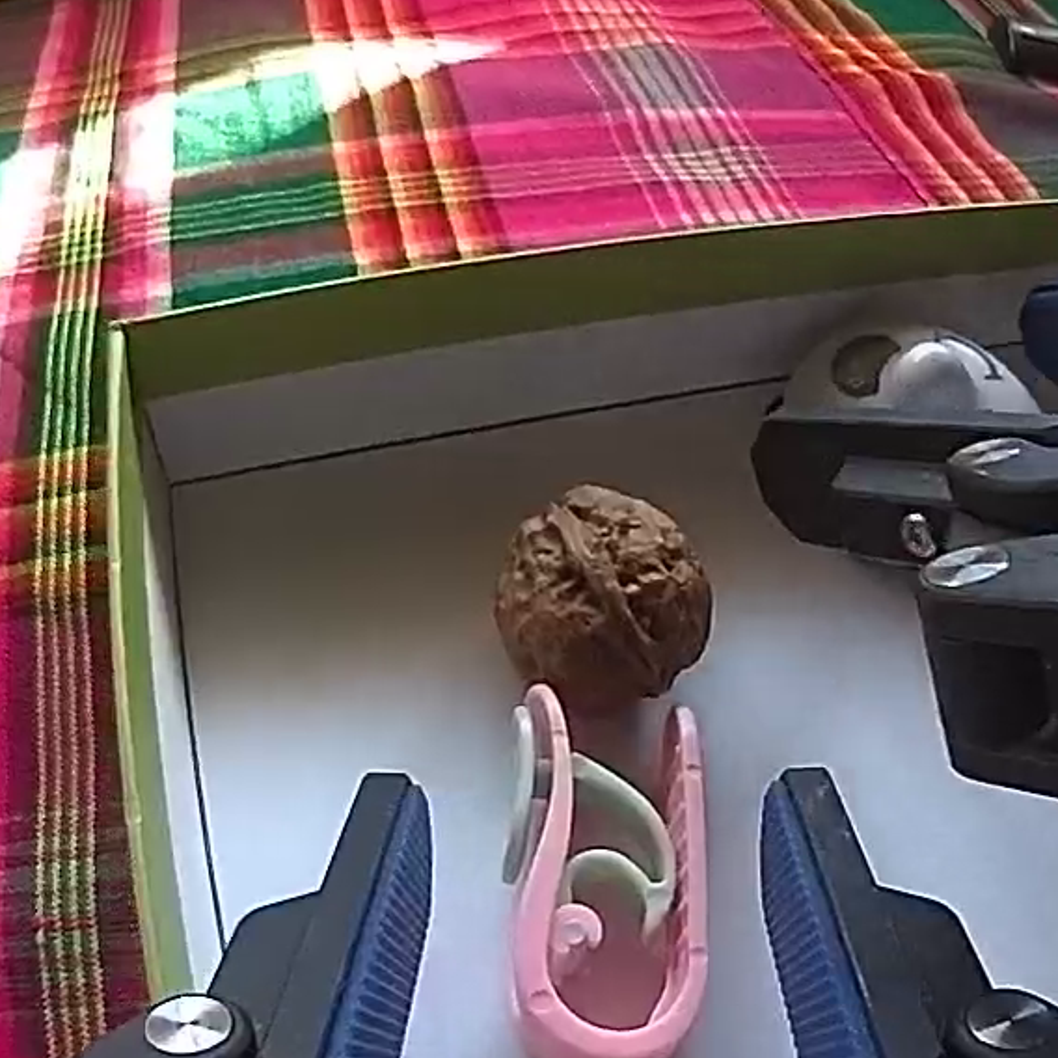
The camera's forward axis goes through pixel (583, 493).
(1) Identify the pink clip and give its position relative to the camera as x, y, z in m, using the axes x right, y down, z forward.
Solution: 0.002, 0.044, 0.127
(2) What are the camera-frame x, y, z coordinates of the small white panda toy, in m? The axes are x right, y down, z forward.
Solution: 0.050, -0.021, 0.170
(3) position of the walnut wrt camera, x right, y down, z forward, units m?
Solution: 0.001, 0.012, 0.143
